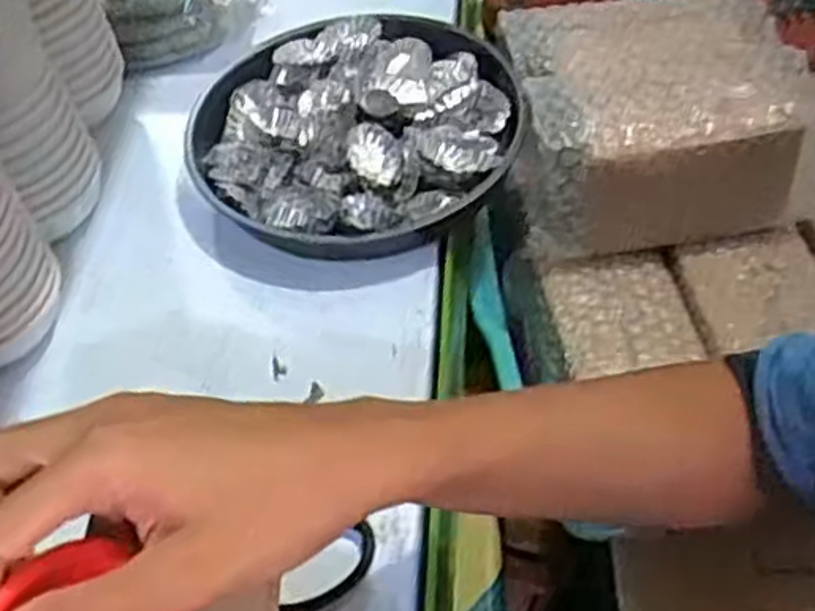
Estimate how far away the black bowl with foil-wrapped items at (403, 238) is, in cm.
63.1
